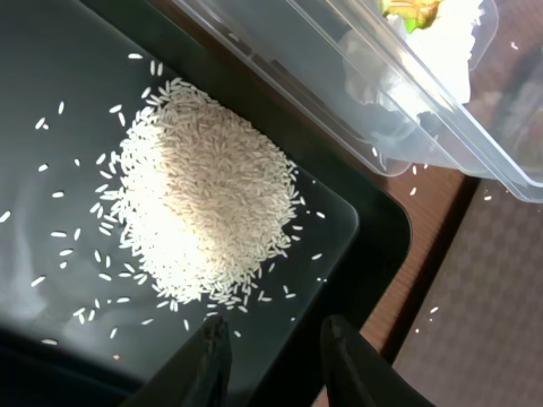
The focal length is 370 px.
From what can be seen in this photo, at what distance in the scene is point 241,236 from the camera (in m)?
0.22

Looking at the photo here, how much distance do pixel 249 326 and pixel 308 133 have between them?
0.12 meters

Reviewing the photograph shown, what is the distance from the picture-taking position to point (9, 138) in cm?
17.1

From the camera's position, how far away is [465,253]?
27.9 cm

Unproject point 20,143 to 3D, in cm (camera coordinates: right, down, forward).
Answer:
(-11.9, -2.9, 17.3)

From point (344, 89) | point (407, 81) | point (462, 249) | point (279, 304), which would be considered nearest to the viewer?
point (407, 81)

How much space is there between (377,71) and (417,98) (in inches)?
0.83

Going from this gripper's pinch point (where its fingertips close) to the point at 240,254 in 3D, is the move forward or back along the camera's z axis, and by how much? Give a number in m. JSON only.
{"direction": "forward", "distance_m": 0.123}

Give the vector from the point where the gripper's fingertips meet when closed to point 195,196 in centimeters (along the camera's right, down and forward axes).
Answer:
(-4.1, -3.8, 10.8)

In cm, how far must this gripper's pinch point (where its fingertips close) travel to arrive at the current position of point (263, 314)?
14.0

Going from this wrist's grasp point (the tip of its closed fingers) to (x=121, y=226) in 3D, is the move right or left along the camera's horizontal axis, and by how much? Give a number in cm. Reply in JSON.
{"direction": "left", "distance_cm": 7.8}

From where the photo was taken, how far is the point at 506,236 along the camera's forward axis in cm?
29.0

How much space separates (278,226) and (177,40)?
115 millimetres

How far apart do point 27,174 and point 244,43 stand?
128 mm

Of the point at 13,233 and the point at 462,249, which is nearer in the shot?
the point at 13,233

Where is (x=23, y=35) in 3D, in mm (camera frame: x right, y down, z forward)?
(-114, -77, 167)

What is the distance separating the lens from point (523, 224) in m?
0.29

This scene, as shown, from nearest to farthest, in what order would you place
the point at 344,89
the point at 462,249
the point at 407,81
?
the point at 407,81
the point at 344,89
the point at 462,249

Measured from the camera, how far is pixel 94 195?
18.7 centimetres

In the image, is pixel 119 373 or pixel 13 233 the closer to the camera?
pixel 13 233

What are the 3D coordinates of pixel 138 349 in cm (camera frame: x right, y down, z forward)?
(-7.6, 8.3, 20.8)

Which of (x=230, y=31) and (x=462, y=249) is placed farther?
(x=462, y=249)

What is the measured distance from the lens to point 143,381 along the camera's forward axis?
0.21 m

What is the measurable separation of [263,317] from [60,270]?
0.12 metres

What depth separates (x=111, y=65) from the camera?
0.18 m

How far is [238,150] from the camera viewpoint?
0.21 metres

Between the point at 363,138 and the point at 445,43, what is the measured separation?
0.07 metres
